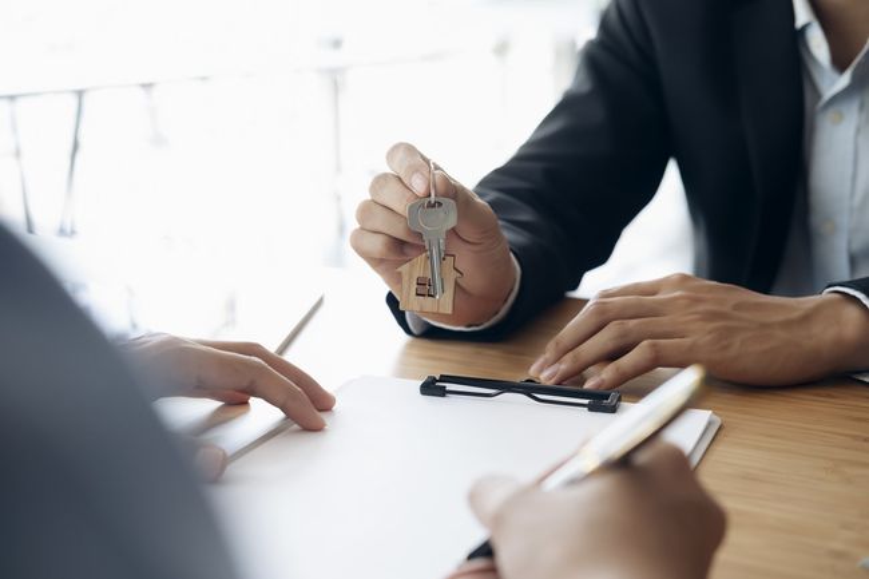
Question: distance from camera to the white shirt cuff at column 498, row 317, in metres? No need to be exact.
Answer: I'd say 0.97 m.

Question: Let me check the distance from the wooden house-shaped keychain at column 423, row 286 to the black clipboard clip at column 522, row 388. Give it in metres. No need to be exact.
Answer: About 0.10 m.

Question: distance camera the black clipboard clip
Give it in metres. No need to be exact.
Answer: It's 0.86 m away.

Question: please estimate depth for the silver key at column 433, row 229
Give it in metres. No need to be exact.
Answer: It's about 0.91 m away.

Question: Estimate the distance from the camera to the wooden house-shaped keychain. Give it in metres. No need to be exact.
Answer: Estimated at 0.92 m.

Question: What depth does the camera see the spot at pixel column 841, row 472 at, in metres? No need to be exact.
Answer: Depth: 0.77 m.

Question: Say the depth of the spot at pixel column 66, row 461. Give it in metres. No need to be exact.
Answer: Approximately 0.46 m.

